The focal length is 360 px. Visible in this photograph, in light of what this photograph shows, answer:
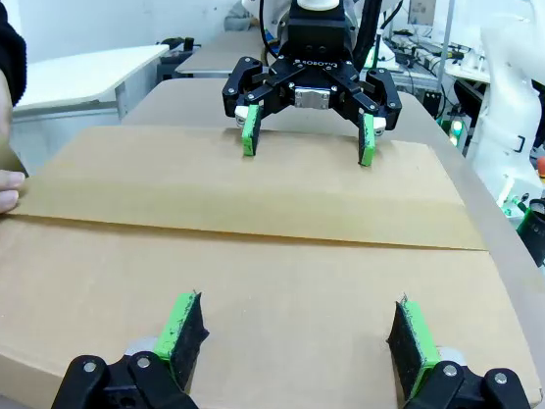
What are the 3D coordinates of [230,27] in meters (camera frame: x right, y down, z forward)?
(-0.356, -1.497, 2.751)

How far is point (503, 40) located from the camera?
1.613 feet

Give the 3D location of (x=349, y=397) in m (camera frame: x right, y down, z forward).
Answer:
(0.030, 0.075, 0.122)

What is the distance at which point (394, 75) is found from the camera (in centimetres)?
149.1

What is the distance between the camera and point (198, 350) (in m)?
0.135

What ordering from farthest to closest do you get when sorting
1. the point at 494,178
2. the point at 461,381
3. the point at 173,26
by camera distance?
the point at 173,26 > the point at 494,178 > the point at 461,381

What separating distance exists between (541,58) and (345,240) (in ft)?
1.781

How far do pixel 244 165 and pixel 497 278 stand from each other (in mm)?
187

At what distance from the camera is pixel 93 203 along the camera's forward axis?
219mm

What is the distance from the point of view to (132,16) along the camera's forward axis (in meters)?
2.370

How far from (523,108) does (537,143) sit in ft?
6.235

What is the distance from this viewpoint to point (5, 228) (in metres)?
0.195

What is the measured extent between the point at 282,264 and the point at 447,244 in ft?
0.329

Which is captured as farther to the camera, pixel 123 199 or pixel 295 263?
pixel 123 199

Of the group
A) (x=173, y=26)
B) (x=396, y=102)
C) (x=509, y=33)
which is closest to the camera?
(x=396, y=102)

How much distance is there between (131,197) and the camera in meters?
0.224

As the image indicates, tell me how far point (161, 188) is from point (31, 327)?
0.126 m

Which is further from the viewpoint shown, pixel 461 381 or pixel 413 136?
pixel 413 136

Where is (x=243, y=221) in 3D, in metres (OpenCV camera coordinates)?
(-0.017, 0.010, 0.209)

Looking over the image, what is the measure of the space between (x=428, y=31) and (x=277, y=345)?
250.2 centimetres

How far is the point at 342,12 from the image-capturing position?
28.9cm

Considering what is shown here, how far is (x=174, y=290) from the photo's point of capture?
0.538 ft

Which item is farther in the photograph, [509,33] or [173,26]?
[173,26]
